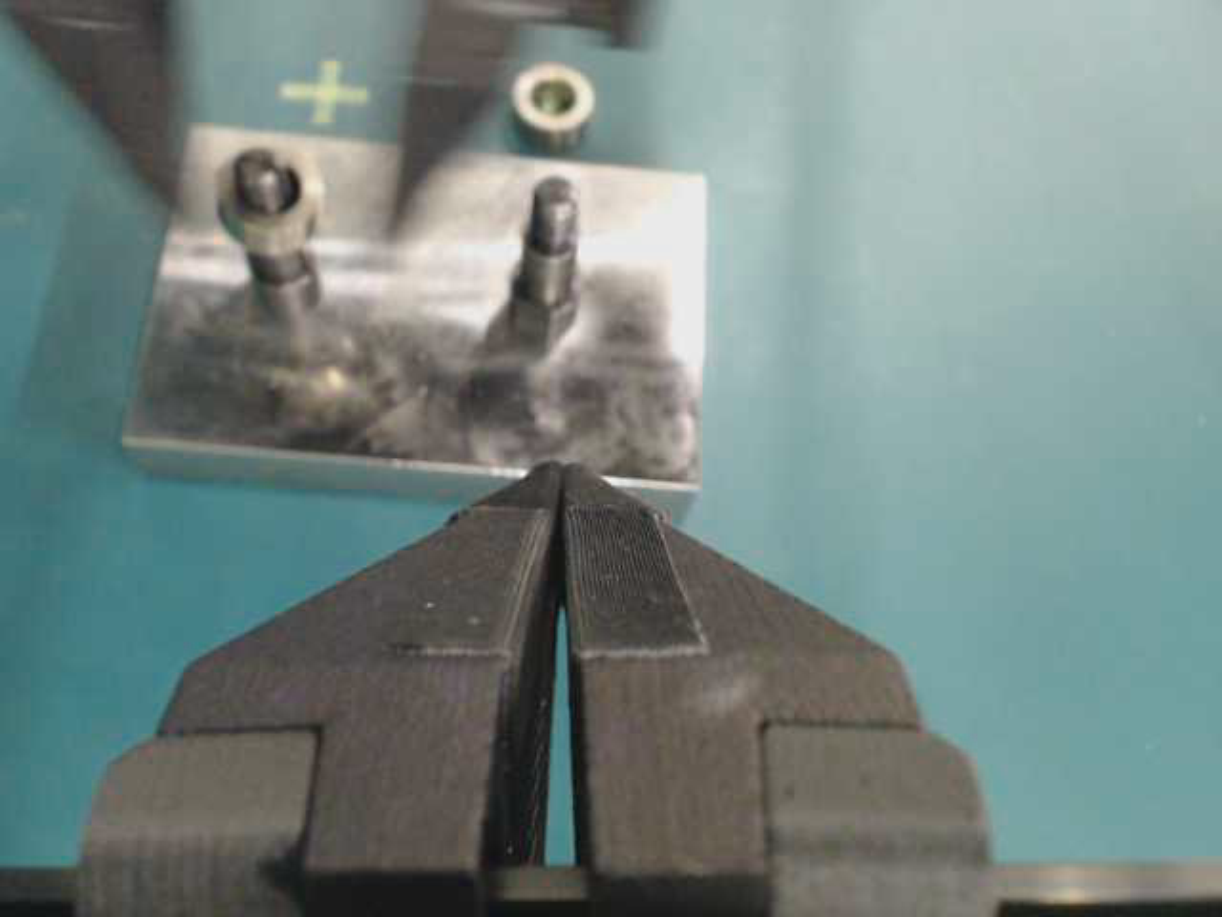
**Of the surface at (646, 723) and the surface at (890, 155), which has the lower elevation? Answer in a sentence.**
The surface at (890, 155) is lower.

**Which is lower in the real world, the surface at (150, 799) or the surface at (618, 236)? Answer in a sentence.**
It's the surface at (618, 236).

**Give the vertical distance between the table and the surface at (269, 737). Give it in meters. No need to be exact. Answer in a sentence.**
It's 0.25 m up.

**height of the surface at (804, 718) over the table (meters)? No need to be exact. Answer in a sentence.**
It's 0.25 m up.

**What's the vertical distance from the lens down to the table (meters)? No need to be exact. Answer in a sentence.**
The camera is at 0.32 m.

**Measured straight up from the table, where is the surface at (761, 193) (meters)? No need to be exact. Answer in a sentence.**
It's 0.00 m up.

